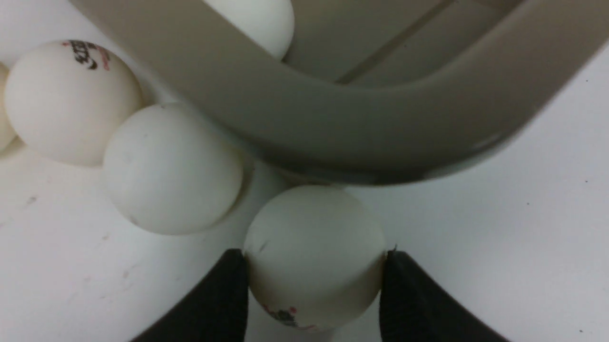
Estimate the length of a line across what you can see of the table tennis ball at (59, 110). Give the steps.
Physical size ≈ 3.7 cm
Endpoints: (32, 148), (105, 49)
Size in pixels = sqrt((105 - 32)^2 + (148 - 49)^2) = 123 px
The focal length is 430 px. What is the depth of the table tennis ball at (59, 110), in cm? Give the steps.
Distance from the camera = focal length * physical size / size in pixels = 430 * 3.7 / 123 = 12.9 cm
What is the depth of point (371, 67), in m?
0.171
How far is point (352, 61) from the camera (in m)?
0.171
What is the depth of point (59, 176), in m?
0.147
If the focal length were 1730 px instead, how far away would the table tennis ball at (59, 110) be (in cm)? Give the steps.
Distance from the camera = focal length * physical size / size in pixels = 1730 * 3.7 / 123 = 52.0 cm
